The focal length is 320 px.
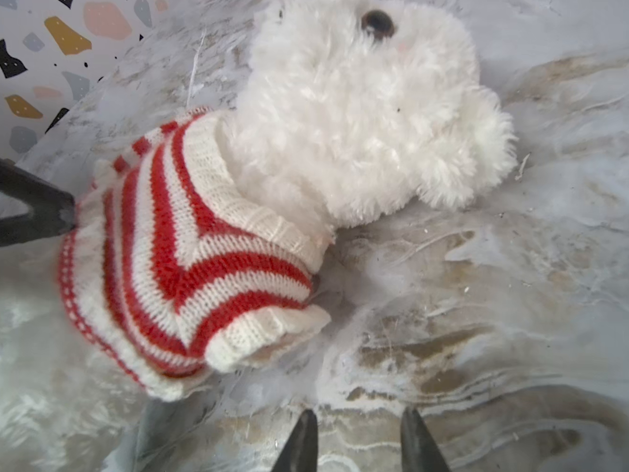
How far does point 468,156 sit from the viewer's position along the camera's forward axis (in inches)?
5.33

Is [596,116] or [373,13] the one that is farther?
[596,116]

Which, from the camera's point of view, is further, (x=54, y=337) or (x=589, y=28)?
(x=589, y=28)

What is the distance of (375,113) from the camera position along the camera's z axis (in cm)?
13.6

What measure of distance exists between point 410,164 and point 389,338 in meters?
0.082

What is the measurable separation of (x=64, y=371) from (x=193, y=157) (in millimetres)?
94

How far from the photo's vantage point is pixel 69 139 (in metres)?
0.485

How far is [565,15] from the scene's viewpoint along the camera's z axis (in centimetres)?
20.3

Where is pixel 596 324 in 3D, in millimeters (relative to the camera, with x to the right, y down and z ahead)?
(122, 36, 121)

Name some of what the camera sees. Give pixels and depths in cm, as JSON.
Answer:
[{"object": "red-and-white striped sweater", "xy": [187, 258], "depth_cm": 12.4}]

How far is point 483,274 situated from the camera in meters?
0.152

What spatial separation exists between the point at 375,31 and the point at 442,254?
0.106m

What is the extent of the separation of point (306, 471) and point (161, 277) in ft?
0.266

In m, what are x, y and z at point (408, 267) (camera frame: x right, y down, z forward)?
(0.053, 0.017, 0.173)

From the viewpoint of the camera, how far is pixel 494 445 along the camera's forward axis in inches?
4.72

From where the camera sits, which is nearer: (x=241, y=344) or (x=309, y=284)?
(x=241, y=344)

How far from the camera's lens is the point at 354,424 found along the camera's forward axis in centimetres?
15.0

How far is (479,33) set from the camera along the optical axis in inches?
9.13
